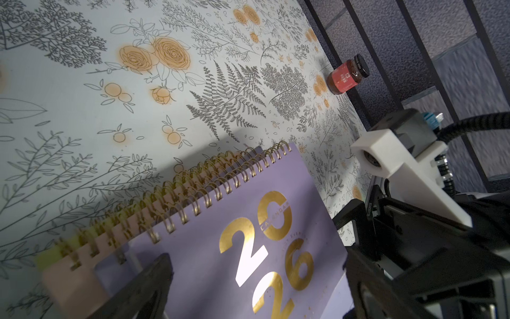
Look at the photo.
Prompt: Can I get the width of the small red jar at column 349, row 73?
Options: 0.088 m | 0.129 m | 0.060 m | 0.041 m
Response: 0.060 m

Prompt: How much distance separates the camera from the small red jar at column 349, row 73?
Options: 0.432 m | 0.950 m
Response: 0.432 m

